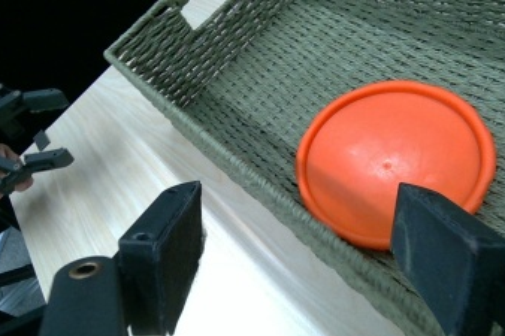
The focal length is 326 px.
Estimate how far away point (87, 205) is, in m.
0.416
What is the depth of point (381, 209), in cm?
25.0
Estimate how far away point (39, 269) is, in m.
0.398
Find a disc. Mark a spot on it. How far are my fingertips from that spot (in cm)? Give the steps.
Where the fingertips would meet: at (291, 198), depth ≈ 11.2 cm
Disc: at (393, 157), depth ≈ 26.4 cm
Ahead = object depth − fingertip depth = 26.4 − 11.2 = 15.2 cm
Right of the fingertips ≈ 9.6 cm
Down from the fingertips ≈ -2.4 cm
Total distance = √(ahead² + right² + down²) = √(15.2² + 9.6² + (-2.4)²) = 18.1 cm
